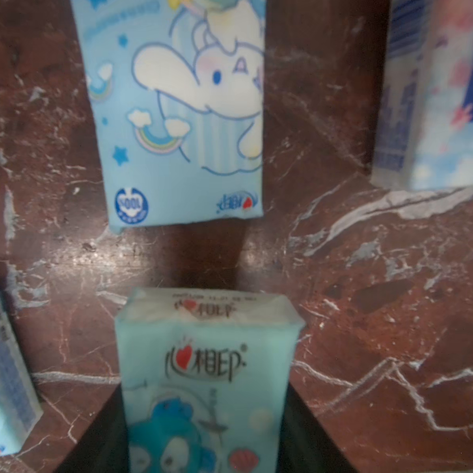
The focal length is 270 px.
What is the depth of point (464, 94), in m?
0.08
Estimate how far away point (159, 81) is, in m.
0.07
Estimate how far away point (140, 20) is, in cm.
6.7
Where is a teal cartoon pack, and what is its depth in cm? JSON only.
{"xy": [174, 56], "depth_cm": 6.9}
